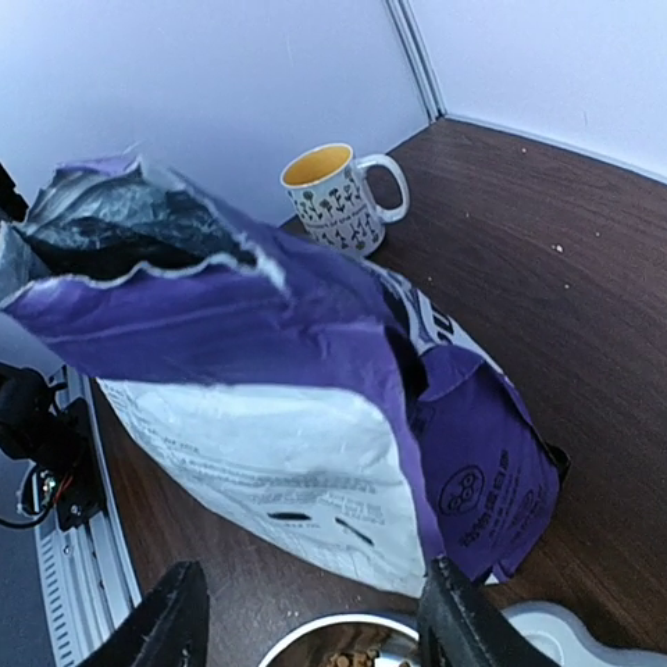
Report the horizontal and vertical correction that brings the gripper in line with the patterned mug at (339, 195). Report lengths in cm.
Answer:
right: 3.4 cm, up: 2.3 cm
What's the approach distance from the fingertips to the patterned mug at (339, 195)? Report lengths in cm.
Answer:
43.8 cm
